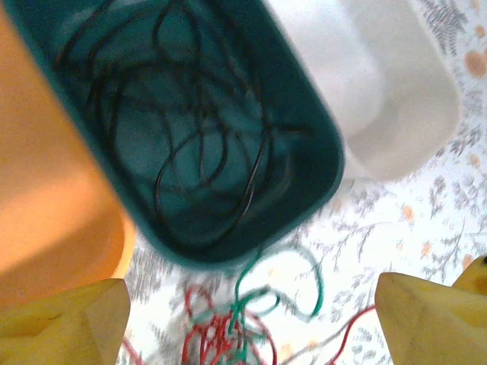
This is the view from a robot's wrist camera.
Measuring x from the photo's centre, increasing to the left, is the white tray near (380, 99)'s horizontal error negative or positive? Negative.
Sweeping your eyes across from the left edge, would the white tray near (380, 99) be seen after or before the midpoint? After.
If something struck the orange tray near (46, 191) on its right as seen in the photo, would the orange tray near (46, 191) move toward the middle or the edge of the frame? The edge.
